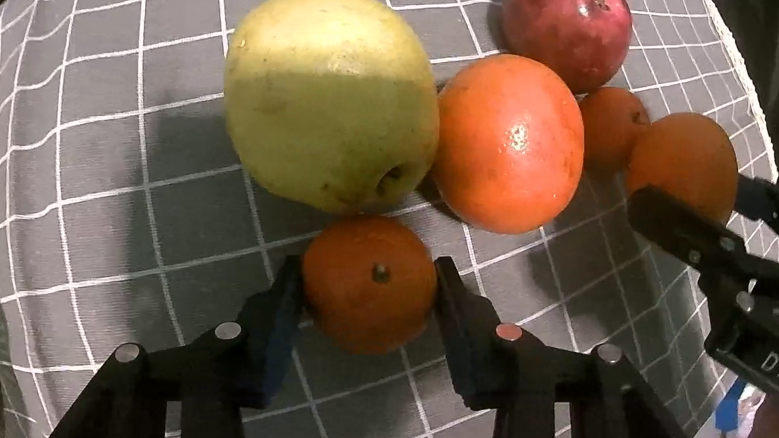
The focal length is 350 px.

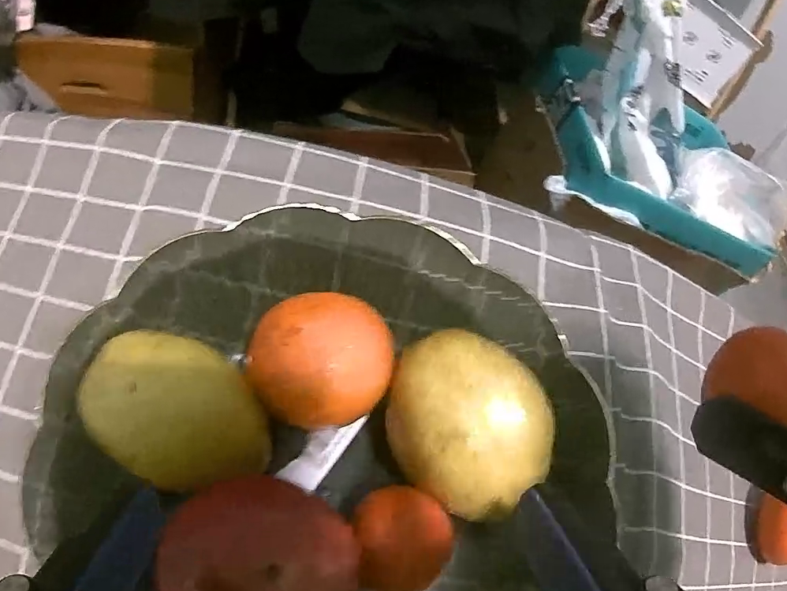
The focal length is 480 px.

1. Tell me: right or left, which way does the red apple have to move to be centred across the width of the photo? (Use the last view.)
Right.
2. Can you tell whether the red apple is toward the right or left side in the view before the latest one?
Right.
